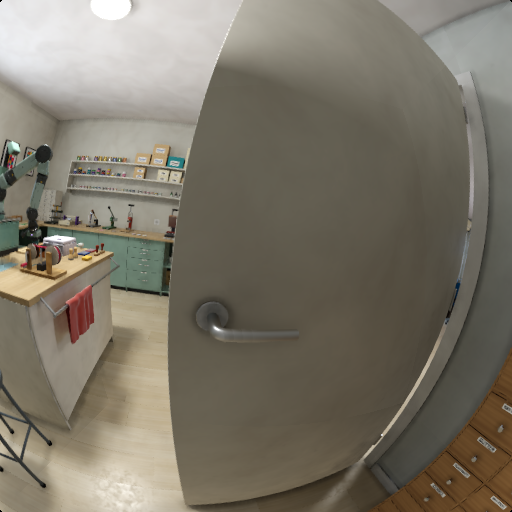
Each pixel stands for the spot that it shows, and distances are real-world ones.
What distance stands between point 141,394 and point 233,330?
4.432 ft

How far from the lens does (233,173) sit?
28.5 centimetres

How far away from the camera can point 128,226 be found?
2.771 meters

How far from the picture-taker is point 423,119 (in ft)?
1.260

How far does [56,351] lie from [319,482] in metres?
1.446

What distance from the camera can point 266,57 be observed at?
0.255 metres

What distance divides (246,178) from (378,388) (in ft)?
2.325

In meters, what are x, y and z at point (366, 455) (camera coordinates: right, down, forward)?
(0.662, 1.196, 0.784)

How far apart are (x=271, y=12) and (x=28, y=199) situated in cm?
411.5

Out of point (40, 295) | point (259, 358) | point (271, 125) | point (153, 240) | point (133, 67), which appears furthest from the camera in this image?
point (153, 240)

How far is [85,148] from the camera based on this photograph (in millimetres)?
2491

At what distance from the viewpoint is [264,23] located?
23.5 centimetres

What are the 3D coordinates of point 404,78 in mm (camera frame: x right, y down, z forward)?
(399, -477, 344)

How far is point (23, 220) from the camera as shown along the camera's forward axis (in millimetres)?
1928

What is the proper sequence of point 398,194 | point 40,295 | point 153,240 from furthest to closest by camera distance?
point 153,240 > point 40,295 > point 398,194

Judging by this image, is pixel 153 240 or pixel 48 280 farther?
pixel 153 240

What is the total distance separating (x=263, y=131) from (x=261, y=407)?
0.519 metres

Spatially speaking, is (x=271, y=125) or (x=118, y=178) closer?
(x=271, y=125)

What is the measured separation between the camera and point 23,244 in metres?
1.885

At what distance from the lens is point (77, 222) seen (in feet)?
7.941

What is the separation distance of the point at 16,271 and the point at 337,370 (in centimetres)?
139.5

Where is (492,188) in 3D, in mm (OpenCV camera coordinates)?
(920, -263, 449)

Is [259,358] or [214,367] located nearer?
[214,367]
